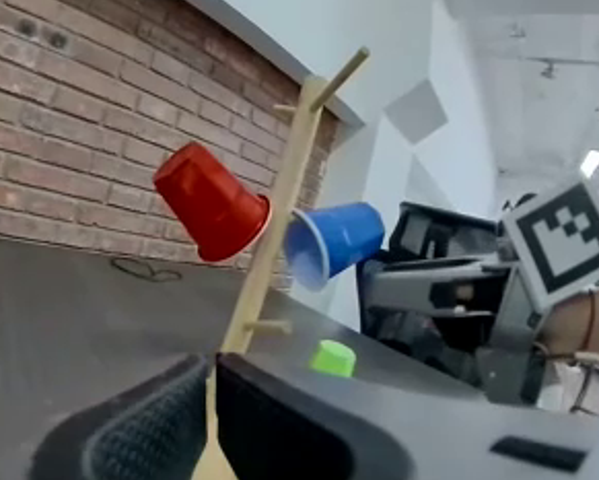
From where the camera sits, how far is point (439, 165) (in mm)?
2129

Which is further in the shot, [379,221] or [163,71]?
[163,71]

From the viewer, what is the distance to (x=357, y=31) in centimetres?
103.5

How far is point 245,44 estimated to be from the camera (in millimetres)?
824

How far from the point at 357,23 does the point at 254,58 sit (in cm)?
46.5

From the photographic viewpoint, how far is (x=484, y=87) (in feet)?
10.32

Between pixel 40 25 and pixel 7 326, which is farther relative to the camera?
pixel 40 25

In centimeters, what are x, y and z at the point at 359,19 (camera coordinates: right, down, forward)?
(27.0, -80.7, 102.9)

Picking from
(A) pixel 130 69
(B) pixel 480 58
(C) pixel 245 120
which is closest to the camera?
(A) pixel 130 69

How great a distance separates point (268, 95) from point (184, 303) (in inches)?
28.44

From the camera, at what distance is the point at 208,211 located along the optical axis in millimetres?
209

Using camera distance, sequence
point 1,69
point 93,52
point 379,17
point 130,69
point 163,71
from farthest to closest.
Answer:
point 379,17 → point 163,71 → point 130,69 → point 93,52 → point 1,69

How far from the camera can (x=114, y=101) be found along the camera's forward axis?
572mm

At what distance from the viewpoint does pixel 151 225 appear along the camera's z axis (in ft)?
2.44

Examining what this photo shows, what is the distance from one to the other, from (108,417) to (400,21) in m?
1.53

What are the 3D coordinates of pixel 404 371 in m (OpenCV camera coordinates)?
(0.217, 0.263, 0.632)

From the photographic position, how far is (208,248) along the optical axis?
226 millimetres

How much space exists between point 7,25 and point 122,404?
734mm

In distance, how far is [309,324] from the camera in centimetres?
74.3

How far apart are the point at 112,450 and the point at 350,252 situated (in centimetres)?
22.7

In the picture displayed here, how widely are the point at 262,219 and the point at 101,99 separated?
590mm

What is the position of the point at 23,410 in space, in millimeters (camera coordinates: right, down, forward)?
(-212, 155, 178)

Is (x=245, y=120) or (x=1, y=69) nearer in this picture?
(x=1, y=69)
